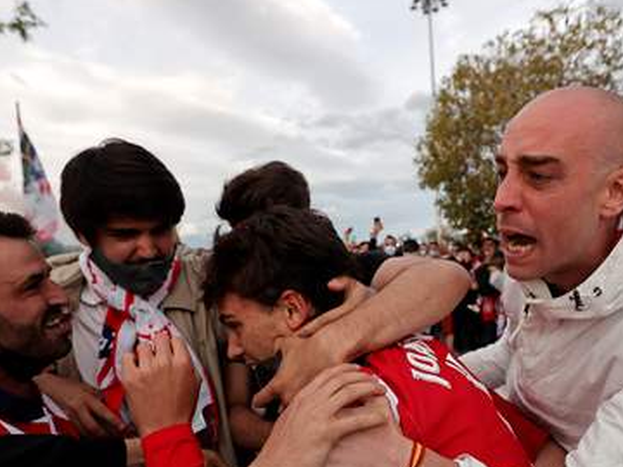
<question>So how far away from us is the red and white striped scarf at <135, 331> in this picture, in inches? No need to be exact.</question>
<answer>45 inches</answer>
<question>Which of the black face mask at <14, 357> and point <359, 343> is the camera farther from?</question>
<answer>the black face mask at <14, 357></answer>
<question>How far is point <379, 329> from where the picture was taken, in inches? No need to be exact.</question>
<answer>35 inches</answer>
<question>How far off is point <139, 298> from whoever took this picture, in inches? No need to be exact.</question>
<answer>45 inches</answer>
